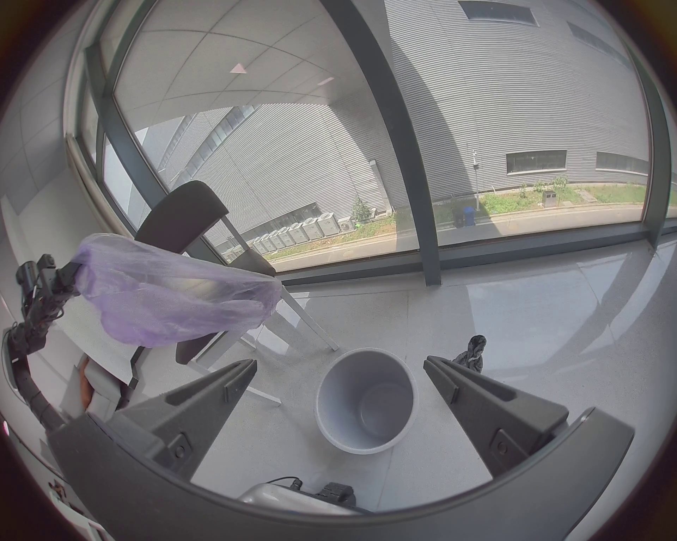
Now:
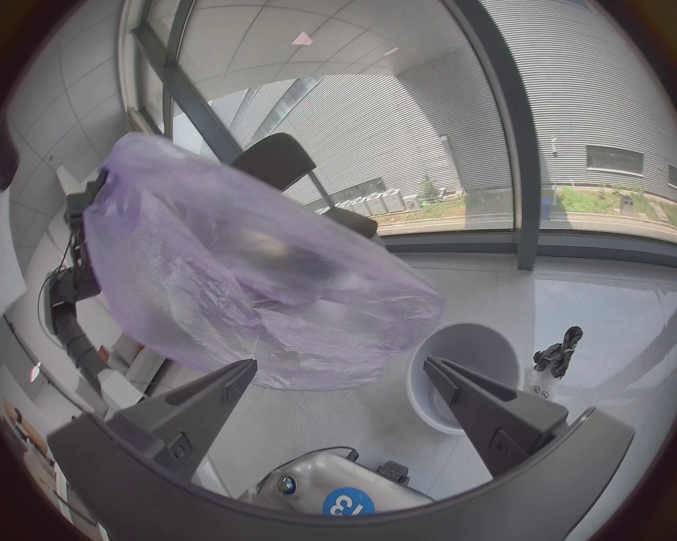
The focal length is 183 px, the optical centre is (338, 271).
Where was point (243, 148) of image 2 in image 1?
[171, 186]
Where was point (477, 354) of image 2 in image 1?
[387, 374]
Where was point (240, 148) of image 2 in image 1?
[167, 187]
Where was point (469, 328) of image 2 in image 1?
[367, 354]
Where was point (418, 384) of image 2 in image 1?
[333, 410]
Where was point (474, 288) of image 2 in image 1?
[387, 309]
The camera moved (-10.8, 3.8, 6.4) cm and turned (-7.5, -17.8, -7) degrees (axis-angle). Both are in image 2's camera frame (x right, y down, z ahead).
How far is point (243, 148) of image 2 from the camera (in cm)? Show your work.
Match in image 1: (171, 186)
Lens distortion: too large to triangulate
Depth by eye ~ 105.5 cm
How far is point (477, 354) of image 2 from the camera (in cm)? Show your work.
Match in image 1: (387, 374)
Lens distortion: too large to triangulate
Depth by eye ~ 36.6 cm
